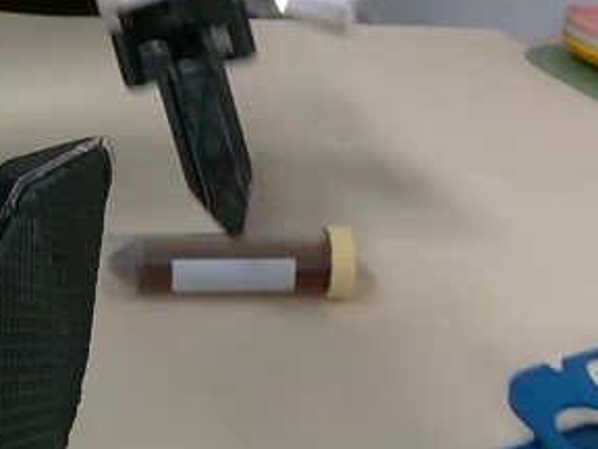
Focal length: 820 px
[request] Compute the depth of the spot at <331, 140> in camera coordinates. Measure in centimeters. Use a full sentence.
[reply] The spot at <331, 140> has a depth from the camera of 56.1 centimeters.
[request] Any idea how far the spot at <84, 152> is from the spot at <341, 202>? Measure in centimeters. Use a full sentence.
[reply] Measured point to point, the spot at <84, 152> and the spot at <341, 202> are 38.7 centimeters apart.
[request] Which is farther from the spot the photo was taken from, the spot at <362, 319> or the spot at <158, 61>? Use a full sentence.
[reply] Depth comparison of the spot at <362, 319> and the spot at <158, 61>: the farther is the spot at <362, 319>.
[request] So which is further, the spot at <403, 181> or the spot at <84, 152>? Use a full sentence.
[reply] In terms of distance to the camera, between the spot at <403, 181> and the spot at <84, 152> the larger belongs to the spot at <403, 181>.
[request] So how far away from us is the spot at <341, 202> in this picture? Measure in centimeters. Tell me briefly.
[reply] The spot at <341, 202> sits 47.9 centimeters from the camera.
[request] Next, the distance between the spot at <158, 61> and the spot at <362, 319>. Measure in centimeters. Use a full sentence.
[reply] The distance of the spot at <158, 61> from the spot at <362, 319> is about 14.7 centimeters.
